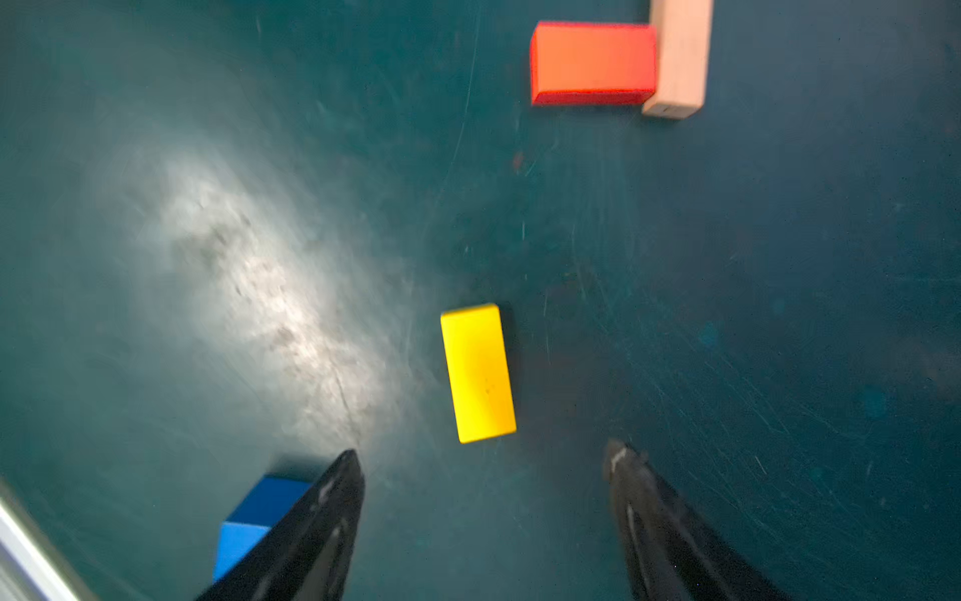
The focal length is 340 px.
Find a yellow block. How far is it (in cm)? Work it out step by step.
Position in the image: (479, 373)
Endpoints: (449, 378), (508, 368)
Apparent span = sqrt((508 - 449)^2 + (378 - 368)^2) = 60 px
Actual span: about 3.0 cm
Distance = focal length * actual span / apparent span = 340 * 3.0 / 60 = 17.0 cm
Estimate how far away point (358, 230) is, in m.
0.173
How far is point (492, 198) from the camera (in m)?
0.180
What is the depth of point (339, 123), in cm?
17.1
